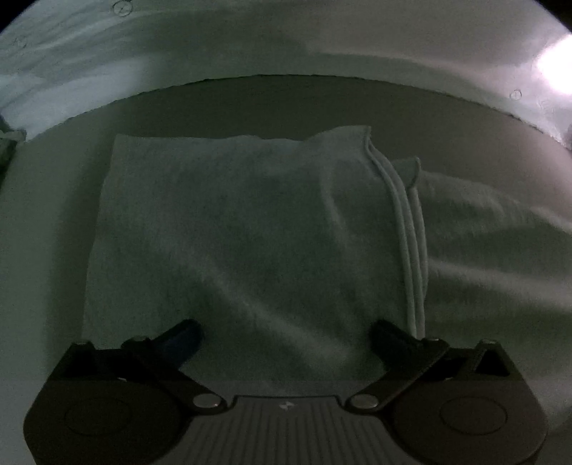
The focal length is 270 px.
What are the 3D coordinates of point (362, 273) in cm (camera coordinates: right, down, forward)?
(4.3, 1.0, 15.0)

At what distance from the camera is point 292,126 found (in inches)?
9.61

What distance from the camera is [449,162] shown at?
0.22 metres

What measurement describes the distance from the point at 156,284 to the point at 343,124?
224 millimetres

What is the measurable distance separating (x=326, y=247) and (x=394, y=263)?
0.140ft

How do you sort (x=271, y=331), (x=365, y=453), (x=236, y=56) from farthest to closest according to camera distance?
(x=236, y=56), (x=271, y=331), (x=365, y=453)

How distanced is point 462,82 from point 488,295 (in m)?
0.33

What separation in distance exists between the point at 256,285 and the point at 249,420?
10.4 cm

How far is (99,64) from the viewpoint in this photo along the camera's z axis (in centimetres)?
20.5

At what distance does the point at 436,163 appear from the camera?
0.720 feet

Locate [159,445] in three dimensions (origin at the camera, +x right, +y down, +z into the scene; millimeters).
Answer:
(-27, 40, 41)

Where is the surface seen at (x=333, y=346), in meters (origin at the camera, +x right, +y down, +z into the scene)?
(0.026, 0.049, 0.141)

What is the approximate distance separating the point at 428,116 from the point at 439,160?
80 millimetres

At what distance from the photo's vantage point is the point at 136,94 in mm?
266

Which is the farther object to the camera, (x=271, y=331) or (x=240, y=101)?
(x=240, y=101)

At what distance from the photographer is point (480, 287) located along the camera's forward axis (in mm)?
158

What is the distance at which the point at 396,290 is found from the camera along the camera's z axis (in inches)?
5.80

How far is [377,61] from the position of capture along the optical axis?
26.0cm

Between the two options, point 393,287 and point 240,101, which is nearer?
point 393,287

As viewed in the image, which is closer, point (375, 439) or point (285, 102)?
point (375, 439)

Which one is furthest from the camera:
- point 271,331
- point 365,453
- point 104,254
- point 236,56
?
point 236,56

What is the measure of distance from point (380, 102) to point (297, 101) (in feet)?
0.32

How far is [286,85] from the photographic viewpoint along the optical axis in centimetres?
27.9
